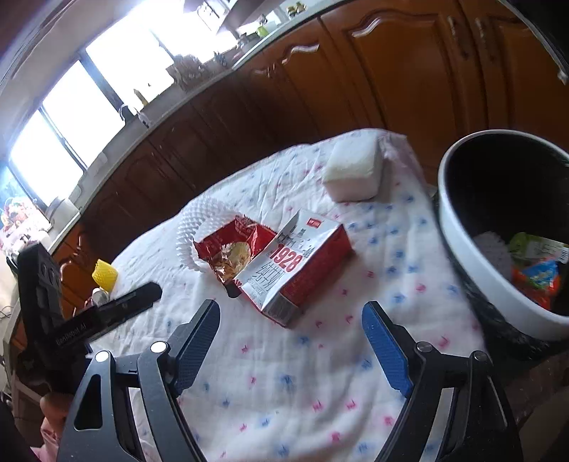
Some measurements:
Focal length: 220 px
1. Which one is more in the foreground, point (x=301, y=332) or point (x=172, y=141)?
point (x=301, y=332)
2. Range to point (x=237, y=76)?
42.0 inches
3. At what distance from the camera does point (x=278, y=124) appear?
49.4 inches
